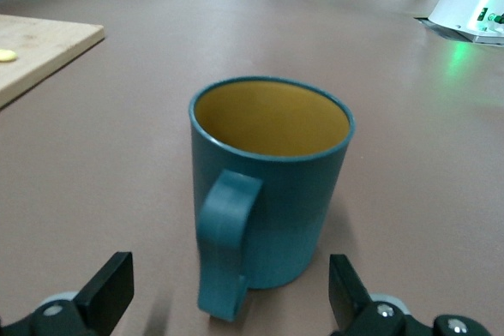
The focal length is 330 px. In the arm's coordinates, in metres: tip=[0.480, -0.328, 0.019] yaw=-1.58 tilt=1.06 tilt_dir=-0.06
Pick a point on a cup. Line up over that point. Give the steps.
Cup: at (271, 136)
Where the gripper would land: (232, 259)
Gap right in the picture ≈ 0.019 m
Gap up in the picture ≈ 0.072 m
Picture right, in the arm's axes = (cos(yaw), sin(yaw)) = (cos(-1.58), sin(-1.58)) = (-0.009, -1.000)
Picture up, in the arm's axes = (-sin(yaw), cos(yaw)) = (1.000, -0.009)
Move = gap right × picture right + gap up × picture up = 0.019 × (-0.009, -1.000) + 0.072 × (1.000, -0.009) = (0.072, -0.020) m
Goal = tip + move = (0.480, -0.328) + (0.072, -0.020) = (0.552, -0.348) m
Length of the move = √(0.072² + (-0.020)²) = 0.075 m
Lined up already (within 0.02 m)? 0.075 ≥ 0.02, so no
